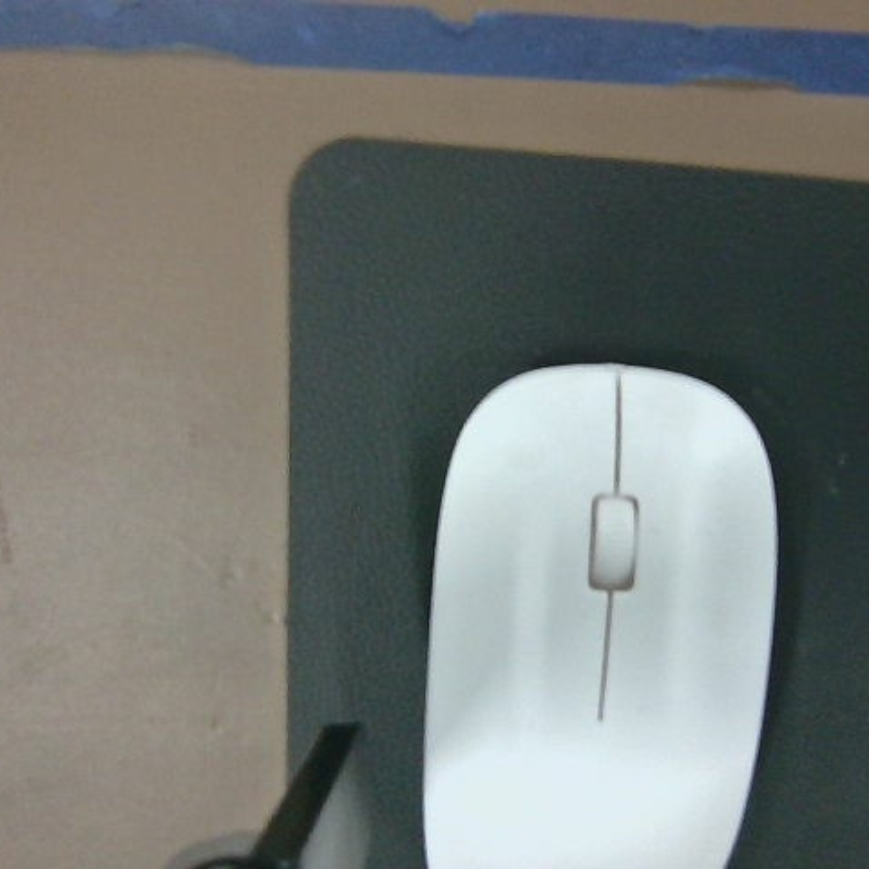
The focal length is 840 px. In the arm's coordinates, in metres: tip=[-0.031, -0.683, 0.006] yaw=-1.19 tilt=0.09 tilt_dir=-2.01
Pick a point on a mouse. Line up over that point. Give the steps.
Mouse: pixel (607, 578)
Spot straight below the gripper: (617, 737)
Error right in the image ≈ -0.004 m
Error up in the image ≈ 0.036 m
Image right, in the arm's axes = (cos(yaw), sin(yaw)) = (cos(-1.19), sin(-1.19)) = (0.372, -0.928)
Image up, in the arm's axes = (-sin(yaw), cos(yaw)) = (0.928, 0.372)
Move = error right × image right + error up × image up = -0.004 × (0.372, -0.928) + 0.036 × (0.928, 0.372) = (0.032, 0.017) m
Target = tip + move = (-0.031, -0.683) + (0.032, 0.017) = (0.001, -0.666) m
Distance to move = √(0.032² + 0.017²) = 0.036 m
Lined up before moving (within 0.02 m)? 0.036 ≥ 0.02, so no
